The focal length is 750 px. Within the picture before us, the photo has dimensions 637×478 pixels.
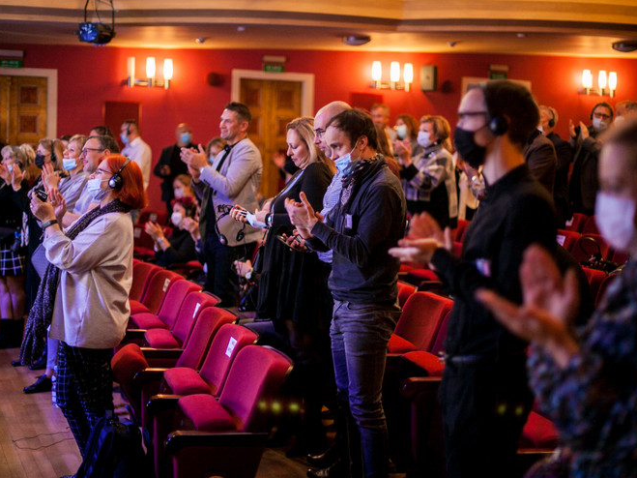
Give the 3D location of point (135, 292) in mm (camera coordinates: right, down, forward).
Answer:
(-1317, 387, 5466)

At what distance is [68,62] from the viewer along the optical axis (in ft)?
32.8

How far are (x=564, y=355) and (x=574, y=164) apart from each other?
5.90 metres

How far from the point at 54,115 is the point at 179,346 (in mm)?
6970

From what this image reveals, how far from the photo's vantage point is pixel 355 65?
10.4 meters

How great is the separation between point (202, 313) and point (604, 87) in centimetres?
889

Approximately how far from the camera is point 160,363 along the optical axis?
12.5 ft

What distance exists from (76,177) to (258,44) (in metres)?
5.71

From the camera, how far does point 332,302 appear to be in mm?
3434

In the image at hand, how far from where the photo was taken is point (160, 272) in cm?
514

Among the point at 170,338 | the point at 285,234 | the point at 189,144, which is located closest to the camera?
the point at 285,234

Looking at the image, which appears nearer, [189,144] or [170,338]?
[170,338]

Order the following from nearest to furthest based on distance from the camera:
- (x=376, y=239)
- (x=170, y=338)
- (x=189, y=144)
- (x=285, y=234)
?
(x=376, y=239), (x=285, y=234), (x=170, y=338), (x=189, y=144)

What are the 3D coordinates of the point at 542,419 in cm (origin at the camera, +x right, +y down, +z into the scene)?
(82, 66, 275)

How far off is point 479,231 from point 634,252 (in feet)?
1.79

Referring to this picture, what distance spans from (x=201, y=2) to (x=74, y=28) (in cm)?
161

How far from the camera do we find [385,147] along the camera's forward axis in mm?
4107

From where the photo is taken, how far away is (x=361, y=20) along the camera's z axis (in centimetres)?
825

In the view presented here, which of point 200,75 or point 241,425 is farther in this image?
point 200,75

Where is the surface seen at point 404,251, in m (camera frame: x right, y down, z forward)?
(0.21, 0.03, 1.81)

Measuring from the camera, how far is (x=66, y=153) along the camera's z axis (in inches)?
198

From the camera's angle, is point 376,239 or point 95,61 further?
point 95,61

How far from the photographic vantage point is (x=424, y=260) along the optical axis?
183 cm
